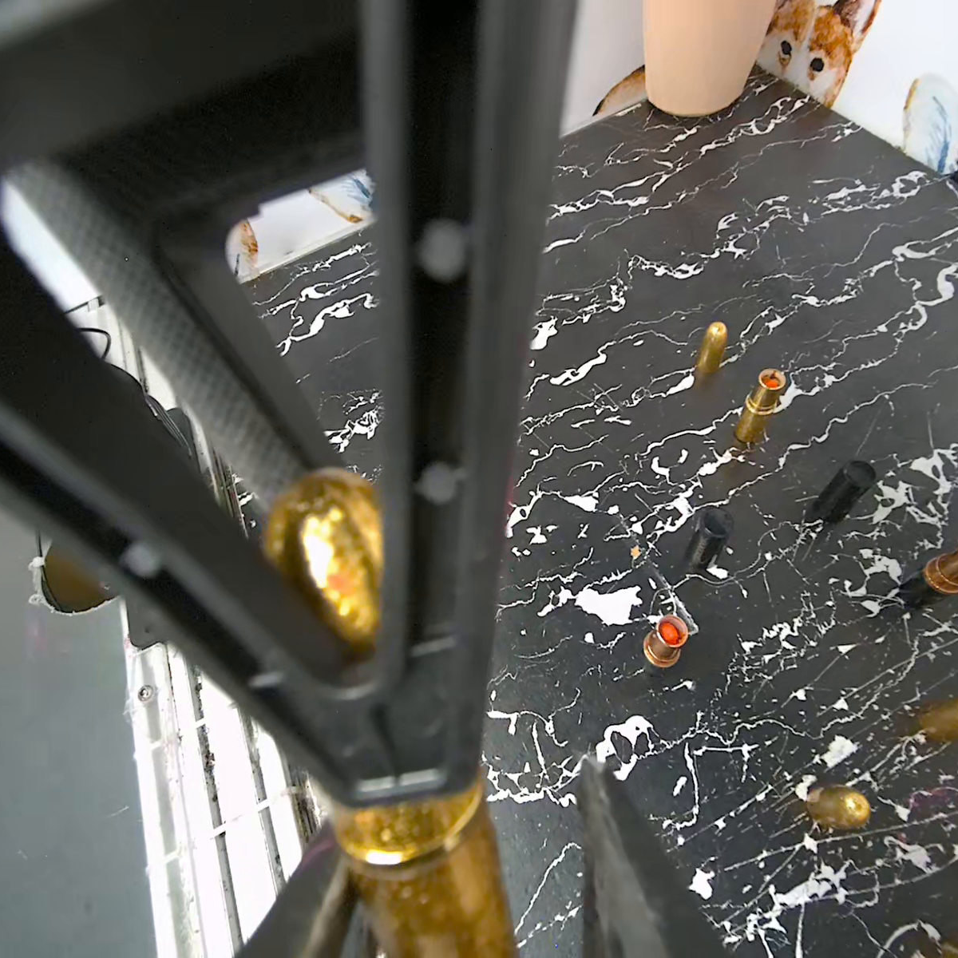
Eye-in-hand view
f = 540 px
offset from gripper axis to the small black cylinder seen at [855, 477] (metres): right: 0.229, down: 0.057
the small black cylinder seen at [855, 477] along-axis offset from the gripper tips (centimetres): 24.0
